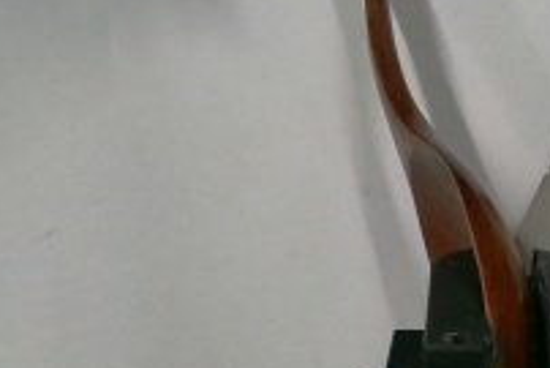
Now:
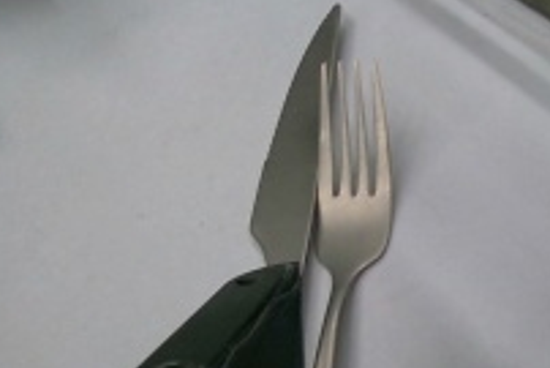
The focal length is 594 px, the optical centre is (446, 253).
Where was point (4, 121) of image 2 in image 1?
[242, 8]
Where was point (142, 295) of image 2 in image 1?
[355, 302]
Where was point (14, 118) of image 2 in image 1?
[254, 8]
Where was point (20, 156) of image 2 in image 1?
[251, 60]
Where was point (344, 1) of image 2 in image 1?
out of view
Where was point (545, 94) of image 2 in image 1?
out of view
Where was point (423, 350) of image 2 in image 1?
out of view
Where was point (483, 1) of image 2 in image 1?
out of view
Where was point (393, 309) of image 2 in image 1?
out of view
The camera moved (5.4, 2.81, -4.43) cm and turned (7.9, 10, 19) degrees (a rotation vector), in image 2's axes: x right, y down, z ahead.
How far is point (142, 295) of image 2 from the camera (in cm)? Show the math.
Same point in image 1: (355, 302)
Lens distortion: small
Corrected for the turn = (355, 302) rotated by (-7.9, -10, -19) degrees = (280, 435)
Parallax in y = 435 − 295 = 140 px
Pixels from centre = 435 − 253 = 182 px
Depth = (focal length × move down − pixels from centre × move ahead) / parallax = (594 × 2.81 − 182 × (-4.43)) / 140 = (1669.14 − (-806.26)) / 140 = 2475.4 / 140 = 17.7 cm
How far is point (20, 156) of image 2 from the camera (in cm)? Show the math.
Same point in image 1: (251, 60)
Lens distortion: small
Corrected for the turn = (251, 60) rotated by (-7.9, -10, -19) degrees = (94, 228)
Parallax in x = 94 − 20 = 74 px
Pixels from centre = 94 − 446 = -352 px
Depth = (focal length × move right − pixels from centre × move ahead) / parallax = (594 × 5.4 − (-352) × (-4.43)) / 74 = (3207.6 − 1559.36) / 74 = 1648.24 / 74 = 22.3 cm
